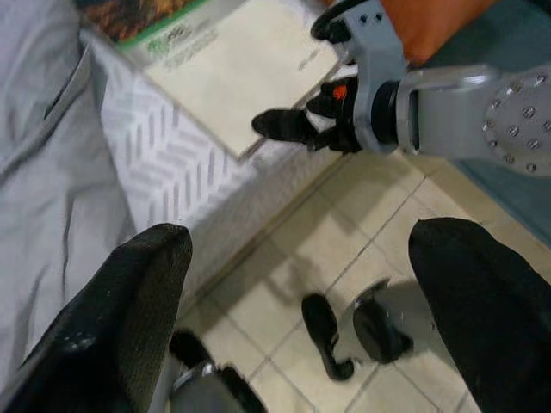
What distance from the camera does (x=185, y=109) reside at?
0.354 m

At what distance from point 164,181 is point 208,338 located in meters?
0.457

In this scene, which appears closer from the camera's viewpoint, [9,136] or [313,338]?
[9,136]

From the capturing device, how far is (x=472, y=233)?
0.081m

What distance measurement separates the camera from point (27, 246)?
22.5 centimetres

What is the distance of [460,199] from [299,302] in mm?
517

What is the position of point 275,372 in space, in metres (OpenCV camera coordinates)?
(-0.006, 0.333, 0.690)

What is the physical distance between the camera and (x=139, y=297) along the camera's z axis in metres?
0.065

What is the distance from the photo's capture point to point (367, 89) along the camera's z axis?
0.247 m

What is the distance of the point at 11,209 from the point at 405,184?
84.0 centimetres

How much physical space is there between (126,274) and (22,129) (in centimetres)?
25.1

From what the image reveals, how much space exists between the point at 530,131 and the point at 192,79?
12.01 inches

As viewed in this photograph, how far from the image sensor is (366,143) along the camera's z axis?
10.33 inches

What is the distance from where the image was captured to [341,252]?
0.806 metres

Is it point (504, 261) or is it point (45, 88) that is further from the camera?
point (45, 88)

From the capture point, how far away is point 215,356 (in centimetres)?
68.0

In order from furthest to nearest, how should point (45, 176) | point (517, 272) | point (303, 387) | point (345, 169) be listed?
1. point (345, 169)
2. point (303, 387)
3. point (45, 176)
4. point (517, 272)

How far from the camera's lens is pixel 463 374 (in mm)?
77

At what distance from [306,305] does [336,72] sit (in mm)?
480

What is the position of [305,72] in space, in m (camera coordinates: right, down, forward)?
(0.031, -0.156, 0.406)

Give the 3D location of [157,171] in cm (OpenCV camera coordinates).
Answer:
(-11.5, -3.3, 33.3)

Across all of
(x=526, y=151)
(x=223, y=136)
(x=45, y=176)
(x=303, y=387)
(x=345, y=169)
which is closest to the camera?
(x=526, y=151)

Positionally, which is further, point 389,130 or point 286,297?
point 286,297
